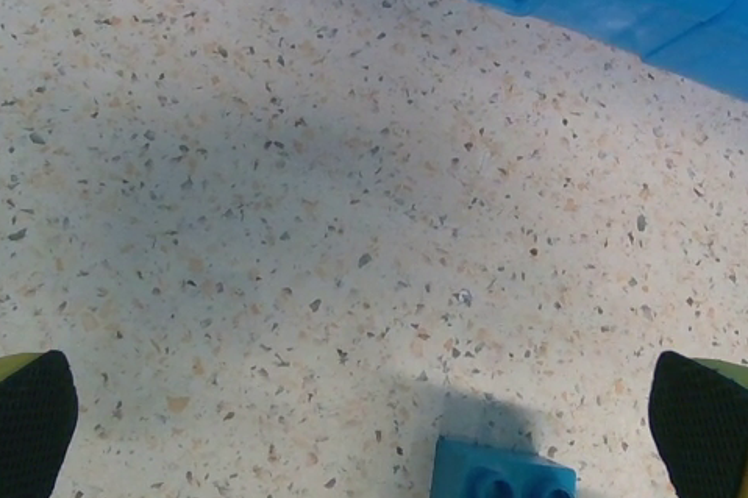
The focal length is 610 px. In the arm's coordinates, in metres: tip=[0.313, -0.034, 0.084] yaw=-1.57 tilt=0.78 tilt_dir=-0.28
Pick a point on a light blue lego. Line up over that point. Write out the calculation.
Light blue lego: at (491, 494)
Spot straight below the gripper: (289, 362)
Gap right in the picture: about 0.047 m
Gap up in the picture: about -0.031 m
Picture right, in the arm's axes = (cos(yaw), sin(yaw)) = (cos(-1.57), sin(-1.57)) = (0.001, -1.000)
Picture up, in the arm's axes = (-sin(yaw), cos(yaw)) = (1.000, 0.001)
Move = gap right * picture right + gap up * picture up = 0.047 * (0.001, -1.000) + (-0.031) * (1.000, 0.001) = (-0.031, -0.047) m
Target = tip + move = (0.313, -0.034) + (-0.031, -0.047) = (0.282, -0.081) m
Distance to move = sqrt((-0.031)^2 + (-0.047)^2) = 0.056 m
Lined up to begin with (within 0.02 m)? 0.056 >= 0.02, so no
